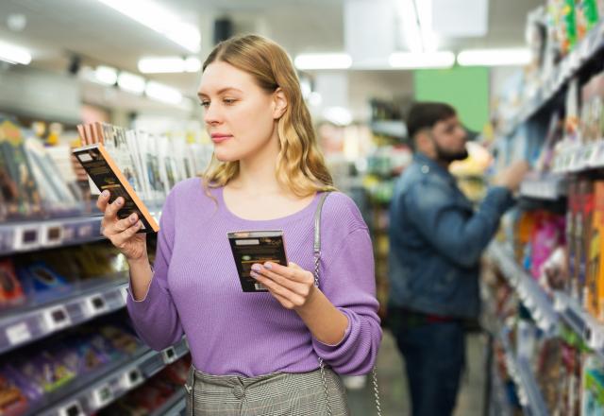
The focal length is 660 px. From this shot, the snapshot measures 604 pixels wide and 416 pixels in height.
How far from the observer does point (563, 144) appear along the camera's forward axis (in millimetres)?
2486

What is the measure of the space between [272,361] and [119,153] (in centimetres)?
55

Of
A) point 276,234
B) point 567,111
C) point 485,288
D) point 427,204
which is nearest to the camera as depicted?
point 276,234

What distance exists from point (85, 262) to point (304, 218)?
3.99ft

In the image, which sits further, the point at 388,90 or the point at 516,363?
the point at 388,90

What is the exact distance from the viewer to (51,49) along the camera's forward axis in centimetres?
261

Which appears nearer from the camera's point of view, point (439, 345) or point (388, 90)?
point (439, 345)

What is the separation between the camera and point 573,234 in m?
2.16

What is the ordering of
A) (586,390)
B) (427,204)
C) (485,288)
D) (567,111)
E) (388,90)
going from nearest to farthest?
(586,390) < (567,111) < (427,204) < (485,288) < (388,90)

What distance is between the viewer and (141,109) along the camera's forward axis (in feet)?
42.8

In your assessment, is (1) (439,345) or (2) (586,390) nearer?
(2) (586,390)

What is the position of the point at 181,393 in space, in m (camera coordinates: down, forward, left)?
(0.58, 2.07, 0.38)

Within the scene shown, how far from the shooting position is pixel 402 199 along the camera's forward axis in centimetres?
307

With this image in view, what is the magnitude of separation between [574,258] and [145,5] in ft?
14.3

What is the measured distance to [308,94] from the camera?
10.4m

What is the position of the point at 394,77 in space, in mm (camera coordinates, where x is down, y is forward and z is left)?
(-2569, 12969, -1827)

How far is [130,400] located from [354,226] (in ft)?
4.30

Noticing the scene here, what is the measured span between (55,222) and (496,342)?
347 centimetres

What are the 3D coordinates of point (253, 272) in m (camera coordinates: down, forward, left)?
(0.12, 1.19, 0.09)

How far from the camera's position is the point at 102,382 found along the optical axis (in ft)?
6.35

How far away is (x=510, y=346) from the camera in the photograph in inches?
144

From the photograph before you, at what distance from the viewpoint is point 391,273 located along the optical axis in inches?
123

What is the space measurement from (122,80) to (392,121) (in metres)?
3.94
